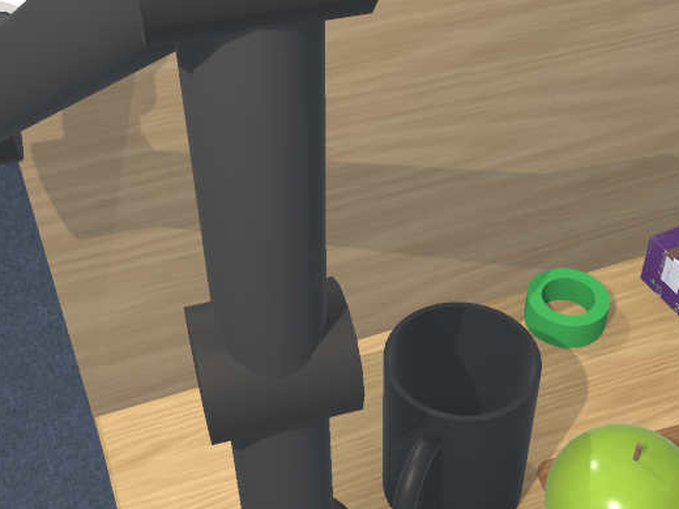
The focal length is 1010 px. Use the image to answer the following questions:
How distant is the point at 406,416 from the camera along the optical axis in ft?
1.502

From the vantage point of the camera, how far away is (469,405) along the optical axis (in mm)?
542

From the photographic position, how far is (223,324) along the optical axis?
342 mm

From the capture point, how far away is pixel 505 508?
19.78 inches

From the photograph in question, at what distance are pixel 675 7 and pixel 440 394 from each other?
1.699ft

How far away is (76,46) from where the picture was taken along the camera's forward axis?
31.0 centimetres

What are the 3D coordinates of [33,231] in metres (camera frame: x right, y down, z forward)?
(-0.574, -0.043, 1.902)

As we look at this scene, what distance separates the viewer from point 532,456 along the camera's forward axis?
54.3 centimetres

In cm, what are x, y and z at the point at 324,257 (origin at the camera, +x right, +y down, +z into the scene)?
(-0.5, 0.1, 33.4)

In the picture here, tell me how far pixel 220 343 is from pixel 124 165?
0.462 metres

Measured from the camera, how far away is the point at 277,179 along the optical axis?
28.4cm

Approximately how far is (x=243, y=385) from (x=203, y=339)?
0.021 metres

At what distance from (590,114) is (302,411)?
649 millimetres

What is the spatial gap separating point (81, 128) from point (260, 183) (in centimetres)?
50.5

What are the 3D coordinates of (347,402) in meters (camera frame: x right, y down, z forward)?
(0.003, 0.054, 0.368)

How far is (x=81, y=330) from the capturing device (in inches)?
34.68

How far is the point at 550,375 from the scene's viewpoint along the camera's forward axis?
0.585 meters
